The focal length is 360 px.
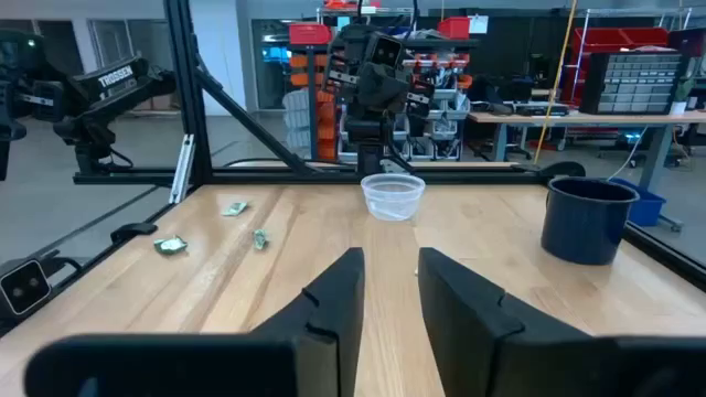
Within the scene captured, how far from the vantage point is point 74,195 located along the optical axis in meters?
3.03

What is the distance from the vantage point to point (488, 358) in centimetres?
6.2

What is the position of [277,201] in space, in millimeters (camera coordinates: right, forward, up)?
(-142, 655, -2)

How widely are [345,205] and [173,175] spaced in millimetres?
377

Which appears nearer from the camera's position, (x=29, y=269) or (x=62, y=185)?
(x=29, y=269)

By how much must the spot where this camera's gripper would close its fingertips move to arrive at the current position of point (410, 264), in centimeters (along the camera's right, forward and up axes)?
(6.0, 33.7, -6.1)

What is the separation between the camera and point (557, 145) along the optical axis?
12.882 ft

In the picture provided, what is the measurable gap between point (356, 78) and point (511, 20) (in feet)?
12.68

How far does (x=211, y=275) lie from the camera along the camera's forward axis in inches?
16.65

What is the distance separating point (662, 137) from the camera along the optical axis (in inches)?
98.61

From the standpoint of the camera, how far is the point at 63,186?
3239 mm

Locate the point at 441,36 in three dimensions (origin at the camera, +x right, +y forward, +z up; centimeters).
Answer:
(52.3, 213.5, 98.5)

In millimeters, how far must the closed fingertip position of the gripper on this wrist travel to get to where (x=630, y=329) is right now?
352

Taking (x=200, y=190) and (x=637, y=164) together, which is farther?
(x=637, y=164)

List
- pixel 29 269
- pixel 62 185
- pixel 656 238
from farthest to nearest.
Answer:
pixel 62 185
pixel 656 238
pixel 29 269

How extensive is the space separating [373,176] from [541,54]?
3.82 meters

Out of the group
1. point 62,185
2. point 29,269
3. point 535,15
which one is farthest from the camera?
point 535,15

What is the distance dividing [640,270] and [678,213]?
2.96 metres

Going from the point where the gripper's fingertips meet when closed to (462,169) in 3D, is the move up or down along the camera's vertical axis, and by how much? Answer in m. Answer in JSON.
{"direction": "up", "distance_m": 0.088}

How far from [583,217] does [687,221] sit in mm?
2889

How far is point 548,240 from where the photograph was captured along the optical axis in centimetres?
47.4

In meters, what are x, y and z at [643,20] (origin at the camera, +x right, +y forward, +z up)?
(3.202, 3.915, 1.997)

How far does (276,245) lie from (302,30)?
7.475 ft

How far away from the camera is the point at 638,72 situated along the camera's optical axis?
7.147 feet

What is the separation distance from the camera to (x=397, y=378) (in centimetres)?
28.1

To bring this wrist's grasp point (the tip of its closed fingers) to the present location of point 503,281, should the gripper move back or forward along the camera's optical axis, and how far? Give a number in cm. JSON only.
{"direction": "forward", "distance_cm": 30.0}

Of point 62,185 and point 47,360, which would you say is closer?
point 47,360
